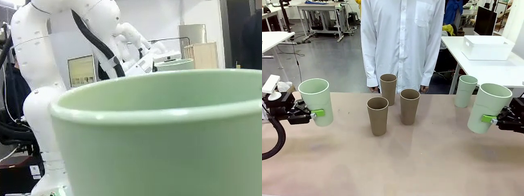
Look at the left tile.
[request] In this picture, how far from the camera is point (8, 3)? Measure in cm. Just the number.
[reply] 487
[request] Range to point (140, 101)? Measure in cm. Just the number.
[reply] 12
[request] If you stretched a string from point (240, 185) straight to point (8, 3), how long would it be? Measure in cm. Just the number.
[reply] 562
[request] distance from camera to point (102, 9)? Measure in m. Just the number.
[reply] 0.75
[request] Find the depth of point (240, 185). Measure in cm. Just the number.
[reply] 6
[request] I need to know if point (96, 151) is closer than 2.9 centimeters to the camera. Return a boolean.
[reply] False
